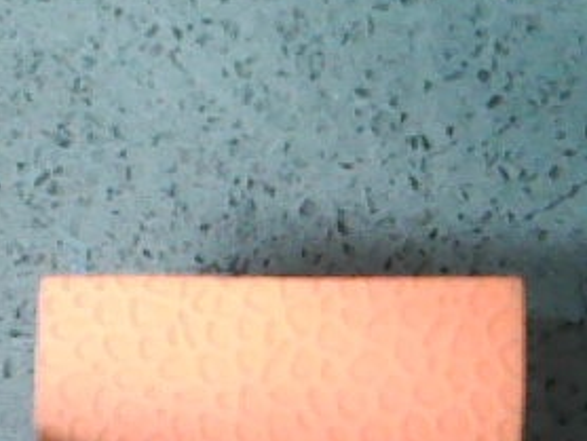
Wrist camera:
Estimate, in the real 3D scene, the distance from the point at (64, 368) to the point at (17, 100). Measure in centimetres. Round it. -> About 9 cm.
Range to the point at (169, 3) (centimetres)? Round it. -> Maybe 20 cm.
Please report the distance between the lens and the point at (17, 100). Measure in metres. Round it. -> It's about 0.20 m away.
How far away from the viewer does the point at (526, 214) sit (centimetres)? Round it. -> Approximately 18 cm.
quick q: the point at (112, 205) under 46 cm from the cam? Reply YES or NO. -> YES.
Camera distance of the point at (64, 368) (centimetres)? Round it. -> Somewhere near 13 cm.
